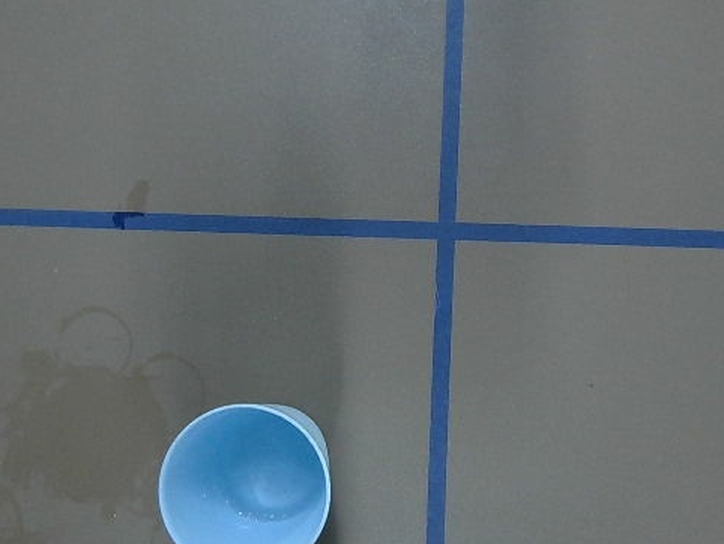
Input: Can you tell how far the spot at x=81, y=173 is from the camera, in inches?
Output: Around 16.0 inches.
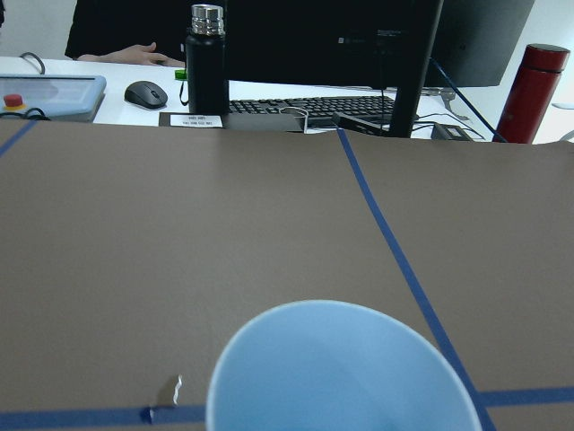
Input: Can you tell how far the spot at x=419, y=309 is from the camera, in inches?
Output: Around 12.1 inches.
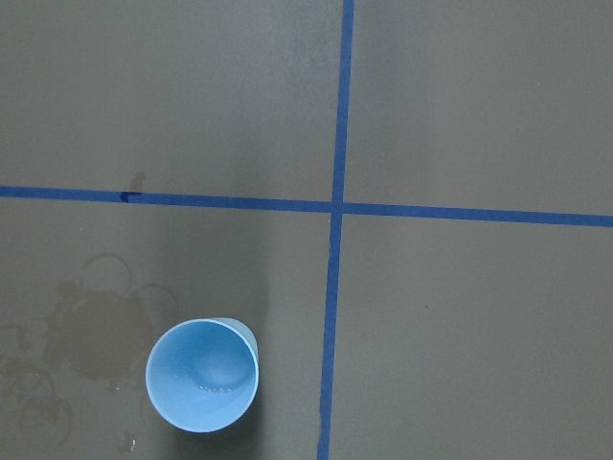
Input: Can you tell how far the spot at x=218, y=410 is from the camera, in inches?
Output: Around 12.9 inches.
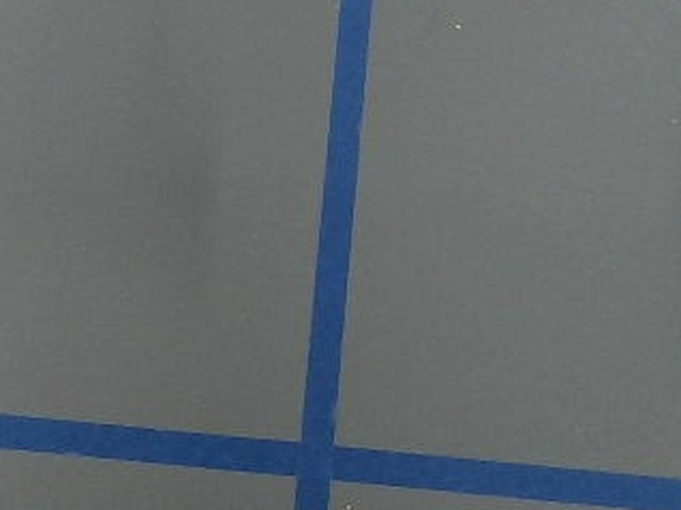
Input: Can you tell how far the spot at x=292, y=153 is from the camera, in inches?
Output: Around 12.1 inches.
